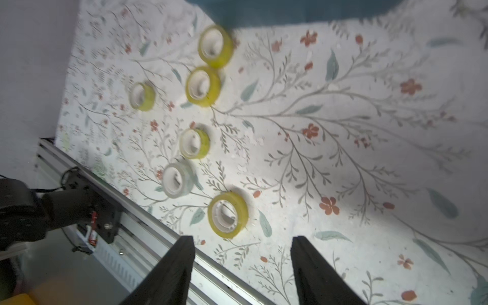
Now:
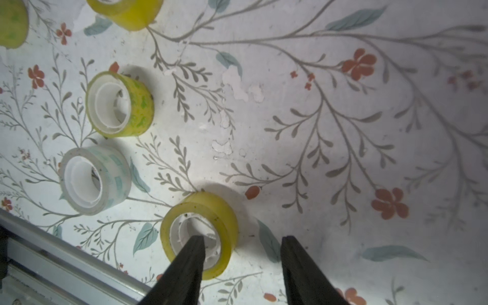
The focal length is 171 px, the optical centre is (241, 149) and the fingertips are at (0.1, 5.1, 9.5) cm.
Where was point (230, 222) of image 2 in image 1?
[244, 209]
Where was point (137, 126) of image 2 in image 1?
[201, 154]
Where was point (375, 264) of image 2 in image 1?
[322, 242]
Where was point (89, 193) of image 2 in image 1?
[173, 187]
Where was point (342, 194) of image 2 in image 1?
[303, 198]
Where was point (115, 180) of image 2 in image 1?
[187, 181]
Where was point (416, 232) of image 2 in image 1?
[344, 223]
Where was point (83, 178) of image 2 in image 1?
[170, 179]
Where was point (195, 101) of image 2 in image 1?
[230, 143]
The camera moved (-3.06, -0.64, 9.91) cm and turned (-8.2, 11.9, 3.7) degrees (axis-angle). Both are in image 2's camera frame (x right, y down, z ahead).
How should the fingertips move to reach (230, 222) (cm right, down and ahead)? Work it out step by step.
Match in image 1: (244, 209)
Lens distortion: small
Without the rotation = (244, 209) rotated by (8.2, -11.9, -3.7) degrees = (212, 184)
Parallax in y = 184 − 222 = -38 px
Pixels from centre = 184 − 149 = 35 px
Depth = (focal length × move down − pixels from centre × move ahead) ÷ parallax = (171 × (-0.64) − 35 × 9.91) ÷ (-38) = (-109.44 − 346.85) ÷ (-38) = -456.29 ÷ (-38) = 12.0 cm
Right of the camera ≈ -0.8 cm
Down from the camera ≈ 4.7 cm
Offset = (right, down, depth) − fingertips = (-0.8, 4.7, 12.0) − (0.1, 5.1, 9.5) = (-0.9, -0.4, 2.5) cm
Between the fingers? no
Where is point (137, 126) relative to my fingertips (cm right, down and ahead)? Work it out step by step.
Match in image 1: (201, 154)
Lens distortion: small
Without the rotation = (201, 154) rotated by (8.2, -11.9, -3.7) degrees = (160, 133)
Parallax in x = 160 − 137 = 23 px
Pixels from centre = 160 − 241 = -81 px
Depth = (focal length × move right − pixels from centre × move ahead) ÷ parallax = (171 × (-3.06) − (-81) × 9.91) ÷ 23 = (-523.26 − (-802.71)) ÷ 23 = 279.45 ÷ 23 = 12.2 cm
Right of the camera = (x − centre x) × depth ÷ focal length = (137 − 241) × 12.2 ÷ 171 = -7.4 cm
Down from the camera = (y − centre y) × depth ÷ focal length = (126 − 149) × 12.2 ÷ 171 = -1.6 cm
Offset = (right, down, depth) − fingertips = (-7.4, -1.6, 12.2) − (0.1, 5.1, 9.5) = (-7.5, -6.7, 2.7) cm
Between the fingers? no
